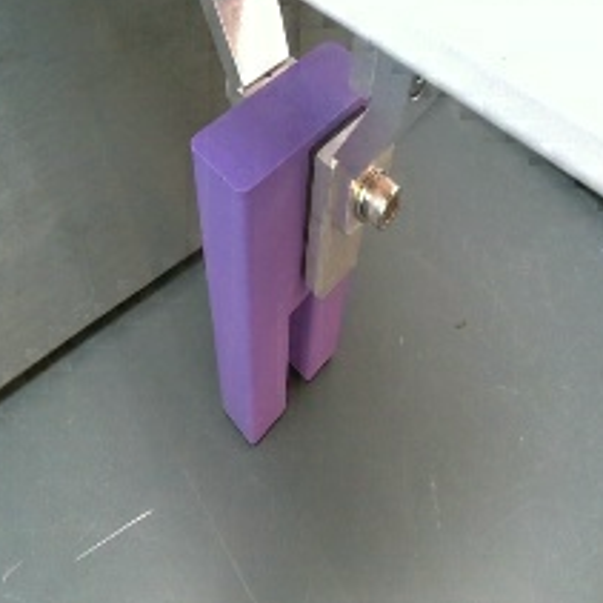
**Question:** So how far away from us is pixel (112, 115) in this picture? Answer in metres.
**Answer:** 0.194 m

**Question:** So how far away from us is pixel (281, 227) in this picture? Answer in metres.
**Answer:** 0.133 m

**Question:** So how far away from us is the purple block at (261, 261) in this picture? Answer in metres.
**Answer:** 0.134 m

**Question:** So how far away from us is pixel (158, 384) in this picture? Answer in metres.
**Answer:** 0.193 m

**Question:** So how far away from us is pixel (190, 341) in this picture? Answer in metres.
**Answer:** 0.204 m

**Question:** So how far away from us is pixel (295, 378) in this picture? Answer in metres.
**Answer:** 0.199 m

